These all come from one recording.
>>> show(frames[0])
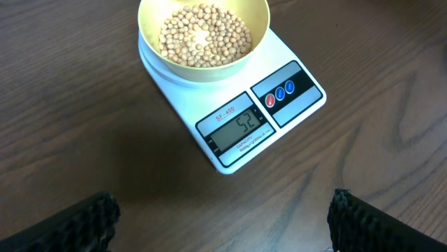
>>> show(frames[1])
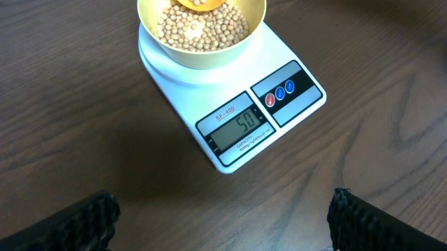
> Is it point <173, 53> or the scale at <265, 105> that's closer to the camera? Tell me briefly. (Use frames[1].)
Should be point <173, 53>.
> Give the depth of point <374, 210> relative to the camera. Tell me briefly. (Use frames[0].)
7.8 centimetres, roughly.
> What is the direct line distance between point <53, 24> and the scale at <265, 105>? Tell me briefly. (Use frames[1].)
Straight line: 29.5 centimetres.
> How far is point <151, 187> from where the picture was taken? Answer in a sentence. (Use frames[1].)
I'd estimate 23.0 centimetres.
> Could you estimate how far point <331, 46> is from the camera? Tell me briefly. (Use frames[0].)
Around 30.1 centimetres.
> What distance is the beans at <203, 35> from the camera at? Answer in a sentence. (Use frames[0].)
I'd estimate 23.5 centimetres.
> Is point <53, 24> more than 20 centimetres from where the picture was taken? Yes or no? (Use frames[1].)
Yes.
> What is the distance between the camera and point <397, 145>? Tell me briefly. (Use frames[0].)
About 25.8 centimetres.
